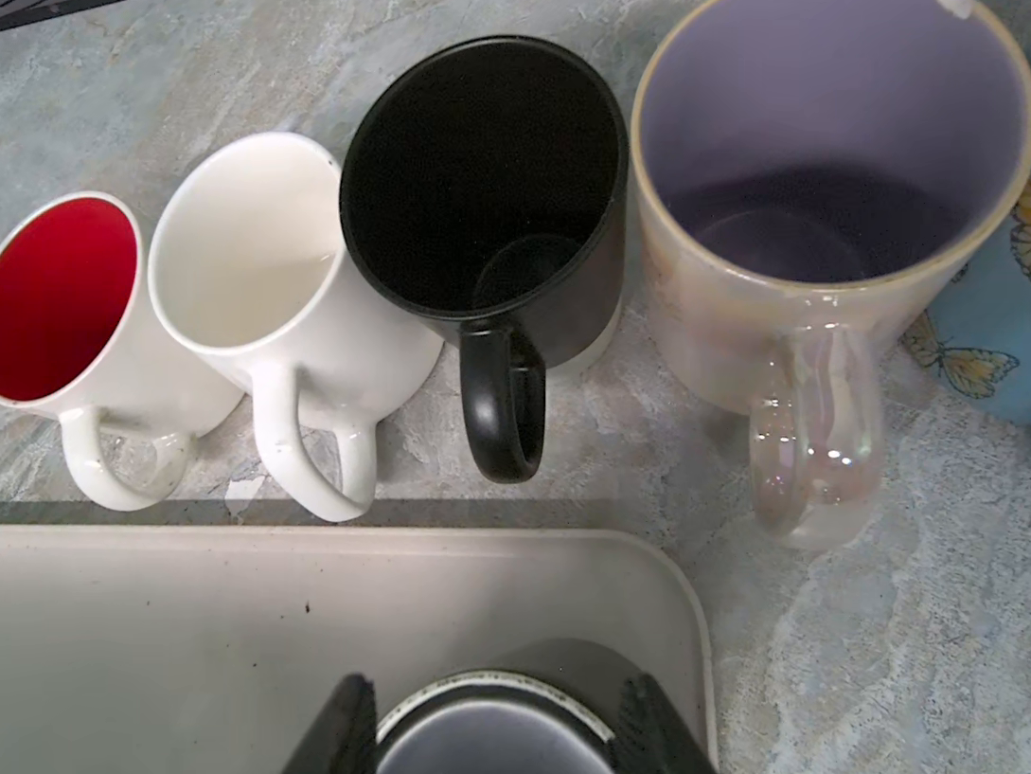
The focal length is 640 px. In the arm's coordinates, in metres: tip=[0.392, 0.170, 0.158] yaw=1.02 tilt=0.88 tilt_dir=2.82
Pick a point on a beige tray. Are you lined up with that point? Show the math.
Beige tray: pixel (97, 682)
Where the gripper would land if lowered straight down: (548, 678)
Error right in the image ≈ -0.217 m
Error up in the image ≈ -0.011 m
Image right, in the arm's axes = (cos(yaw), sin(yaw)) = (cos(1.02), sin(1.02)) = (0.523, 0.852)
Image up, in the arm's axes = (-sin(yaw), cos(yaw)) = (-0.852, 0.523)
Move = error right · image right + error up · image up = -0.217 · (0.523, 0.852) + (-0.011) · (-0.852, 0.523) = (-0.104, -0.191) m
New position = tip + move = (0.392, 0.170) + (-0.104, -0.191) = (0.288, -0.021) m
Distance to move = √((-0.104)² + (-0.191)²) = 0.217 m
Lined up (within 0.02 m)? 0.217 ≥ 0.02, so no
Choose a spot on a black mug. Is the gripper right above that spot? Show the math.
Black mug: pixel (488, 161)
Where the gripper would land if lowered straight down: (548, 678)
Error right in the image ≈ -0.023 m
Error up in the image ≈ 0.161 m
Image right, in the arm's axes = (cos(yaw), sin(yaw)) = (cos(1.02), sin(1.02)) = (0.523, 0.852)
Image up, in the arm's axes = (-sin(yaw), cos(yaw)) = (-0.852, 0.523)
Move = error right · image right + error up · image up = -0.023 · (0.523, 0.852) + 0.161 · (-0.852, 0.523) = (-0.149, 0.065) m
New position = tip + move = (0.392, 0.170) + (-0.149, 0.065) = (0.243, 0.235) m
Distance to move = √((-0.149)² + 0.065²) = 0.163 m
Lined up (within 0.02 m)? 0.163 ≥ 0.02, so no
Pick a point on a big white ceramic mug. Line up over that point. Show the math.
Big white ceramic mug: pixel (298, 319)
Where the gripper would land if lowered straight down: (548, 678)
Error right in the image ≈ -0.079 m
Error up in the image ≈ 0.096 m
Image right, in the arm's axes = (cos(yaw), sin(yaw)) = (cos(1.02), sin(1.02)) = (0.523, 0.852)
Image up, in the arm's axes = (-sin(yaw), cos(yaw)) = (-0.852, 0.523)
Move = error right · image right + error up · image up = -0.079 · (0.523, 0.852) + 0.096 · (-0.852, 0.523) = (-0.123, -0.017) m
New position = tip + move = (0.392, 0.170) + (-0.123, -0.017) = (0.269, 0.153) m
Distance to move = √((-0.123)² + (-0.017)²) = 0.124 m
Already lined up (within 0.02 m)? 0.124 ≥ 0.02, so no
